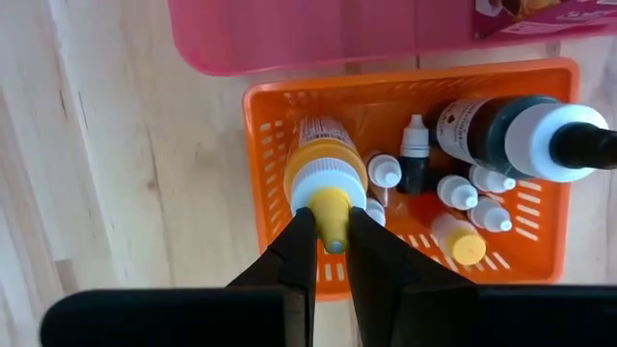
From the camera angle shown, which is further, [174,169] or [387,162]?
[174,169]

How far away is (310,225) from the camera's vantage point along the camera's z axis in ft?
0.300

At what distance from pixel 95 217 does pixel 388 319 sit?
0.227m

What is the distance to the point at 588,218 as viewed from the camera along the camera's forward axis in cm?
21.1

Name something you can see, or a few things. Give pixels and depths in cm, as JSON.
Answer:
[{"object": "dark white-capped bottle", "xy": [501, 130], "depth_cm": 12.5}, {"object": "yellow bottle", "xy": [326, 173], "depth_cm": 10.9}, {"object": "orange tray", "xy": [264, 207], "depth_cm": 16.0}, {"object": "small black dropper", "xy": [415, 159], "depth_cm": 18.4}, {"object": "yellow cap", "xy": [457, 242], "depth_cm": 16.0}]

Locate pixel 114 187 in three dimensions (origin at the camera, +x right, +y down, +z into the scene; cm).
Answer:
(-13.2, 1.1, 21.4)

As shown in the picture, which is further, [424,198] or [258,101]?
[424,198]

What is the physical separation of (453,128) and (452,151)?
1.4cm

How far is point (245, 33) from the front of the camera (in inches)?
7.53

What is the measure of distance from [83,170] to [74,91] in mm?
52

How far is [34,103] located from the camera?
0.668 feet

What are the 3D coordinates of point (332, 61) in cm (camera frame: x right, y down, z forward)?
(1.5, -6.8, 19.4)

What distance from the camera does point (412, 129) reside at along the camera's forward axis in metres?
0.185

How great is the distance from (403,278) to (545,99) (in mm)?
109

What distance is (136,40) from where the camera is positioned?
7.64 inches

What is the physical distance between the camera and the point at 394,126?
197mm

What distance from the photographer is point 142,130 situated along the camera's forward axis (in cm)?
20.6

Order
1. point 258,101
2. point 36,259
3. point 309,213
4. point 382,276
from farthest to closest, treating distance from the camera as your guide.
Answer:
1. point 36,259
2. point 258,101
3. point 309,213
4. point 382,276
